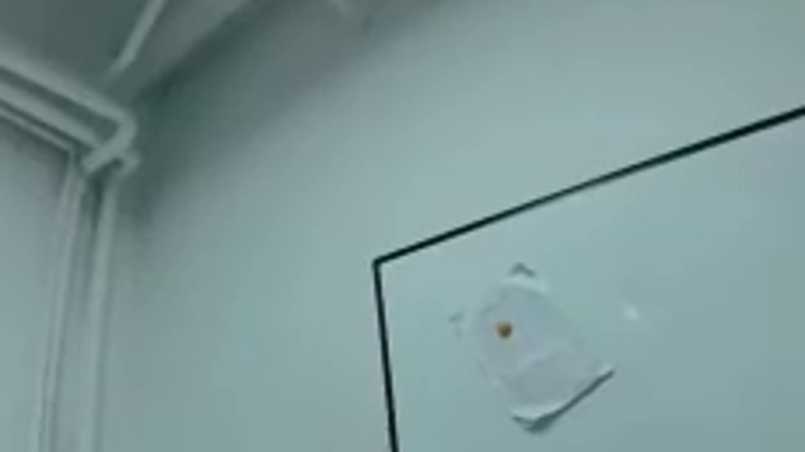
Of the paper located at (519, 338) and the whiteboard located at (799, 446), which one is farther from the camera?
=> paper
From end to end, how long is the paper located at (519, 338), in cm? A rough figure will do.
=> 29
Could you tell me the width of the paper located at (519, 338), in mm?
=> 193
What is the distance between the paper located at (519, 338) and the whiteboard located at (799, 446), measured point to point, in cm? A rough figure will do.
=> 56
